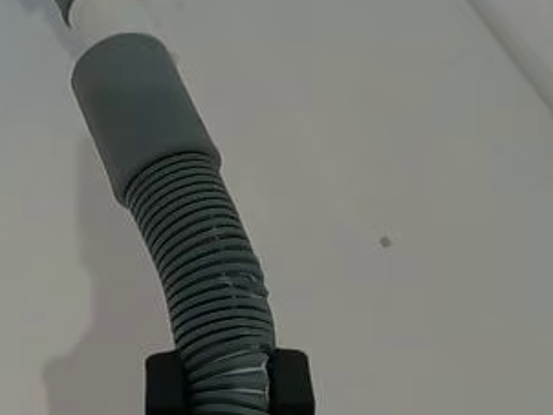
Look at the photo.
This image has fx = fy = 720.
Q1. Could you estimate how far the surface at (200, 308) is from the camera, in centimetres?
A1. about 16.3 centimetres

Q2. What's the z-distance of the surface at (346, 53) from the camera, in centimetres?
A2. about 37.3 centimetres

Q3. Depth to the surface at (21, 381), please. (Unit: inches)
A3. about 9.9 inches

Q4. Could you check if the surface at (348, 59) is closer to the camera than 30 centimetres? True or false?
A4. false

